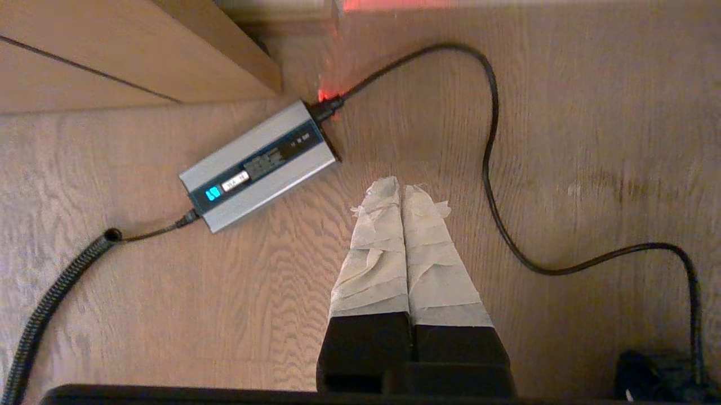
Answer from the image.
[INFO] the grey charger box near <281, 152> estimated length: 22.3 centimetres
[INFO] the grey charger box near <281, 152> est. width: 10.4 centimetres
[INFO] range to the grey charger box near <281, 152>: 53.5 centimetres
